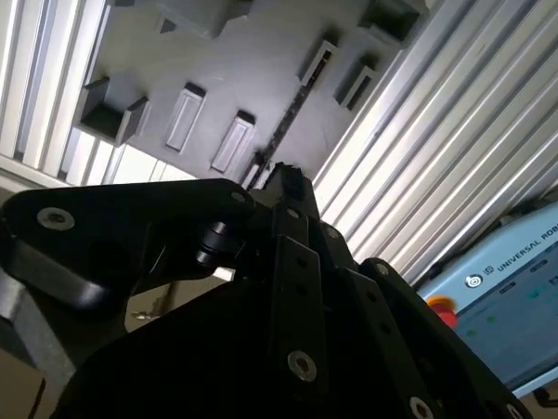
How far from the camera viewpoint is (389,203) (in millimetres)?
362

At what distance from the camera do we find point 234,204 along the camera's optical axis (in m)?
0.108

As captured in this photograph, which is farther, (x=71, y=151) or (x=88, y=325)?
(x=71, y=151)

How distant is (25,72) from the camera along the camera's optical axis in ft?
0.977

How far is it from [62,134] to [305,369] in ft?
1.121

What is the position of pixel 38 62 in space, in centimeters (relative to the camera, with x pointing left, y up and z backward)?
(19.6, 11.9, -29.4)

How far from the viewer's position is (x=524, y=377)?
0.444 meters

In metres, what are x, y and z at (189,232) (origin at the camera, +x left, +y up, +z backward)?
(0.024, -0.006, -0.098)

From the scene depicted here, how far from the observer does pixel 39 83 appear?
11.90 inches

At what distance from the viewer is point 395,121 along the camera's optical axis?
0.320 metres

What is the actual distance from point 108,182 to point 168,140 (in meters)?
0.093

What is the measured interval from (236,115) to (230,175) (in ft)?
0.201

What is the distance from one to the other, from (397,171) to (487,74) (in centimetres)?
10.7

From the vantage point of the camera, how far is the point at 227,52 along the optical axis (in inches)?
11.18

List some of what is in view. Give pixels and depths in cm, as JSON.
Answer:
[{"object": "teach pendant", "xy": [520, 290], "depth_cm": 37.9}, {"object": "tray", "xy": [260, 48], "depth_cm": 28.3}, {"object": "ram", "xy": [294, 121], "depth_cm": 31.2}]

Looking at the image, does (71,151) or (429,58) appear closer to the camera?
(429,58)

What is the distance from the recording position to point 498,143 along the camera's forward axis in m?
0.329

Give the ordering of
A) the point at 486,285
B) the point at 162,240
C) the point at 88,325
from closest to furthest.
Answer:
the point at 88,325
the point at 162,240
the point at 486,285
